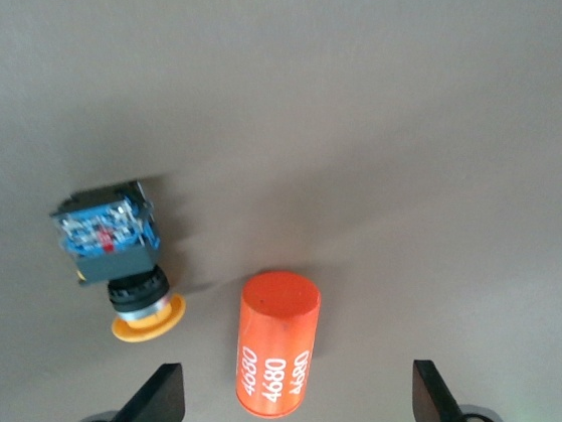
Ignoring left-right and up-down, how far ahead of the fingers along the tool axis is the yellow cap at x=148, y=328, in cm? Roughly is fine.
In the pointing direction, the distance still to close between the jaws and the yellow cap at x=148, y=328 is 4 cm.

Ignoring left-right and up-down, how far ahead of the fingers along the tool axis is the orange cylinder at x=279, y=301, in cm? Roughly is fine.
In the pointing direction, the distance still to close between the jaws and the orange cylinder at x=279, y=301 is 6 cm.

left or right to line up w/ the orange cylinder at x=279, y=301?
In the photo, the orange cylinder at x=279, y=301 is found to the left of the gripper.

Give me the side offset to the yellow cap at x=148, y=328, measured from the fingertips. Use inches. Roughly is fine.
The side-to-side move that centers the gripper on the yellow cap at x=148, y=328 is 3 in to the left.

